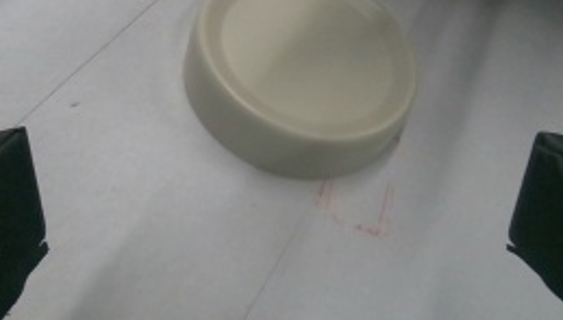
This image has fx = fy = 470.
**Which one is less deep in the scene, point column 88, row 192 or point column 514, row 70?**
point column 88, row 192

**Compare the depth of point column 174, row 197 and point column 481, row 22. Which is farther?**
point column 481, row 22

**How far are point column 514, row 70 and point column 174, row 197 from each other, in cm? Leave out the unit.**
16.5

